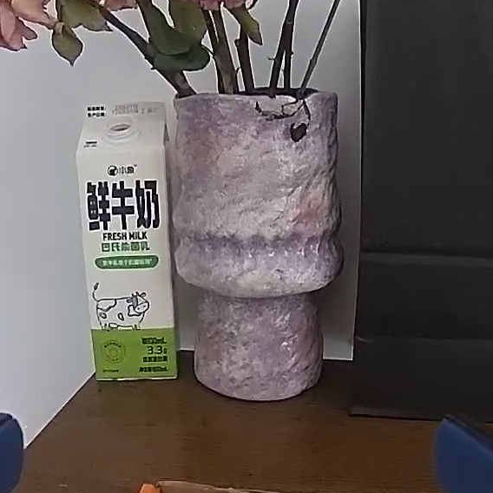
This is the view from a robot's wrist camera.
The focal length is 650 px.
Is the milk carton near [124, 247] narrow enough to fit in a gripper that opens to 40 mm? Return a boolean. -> False
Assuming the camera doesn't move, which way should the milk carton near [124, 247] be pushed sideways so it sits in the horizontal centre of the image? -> Right
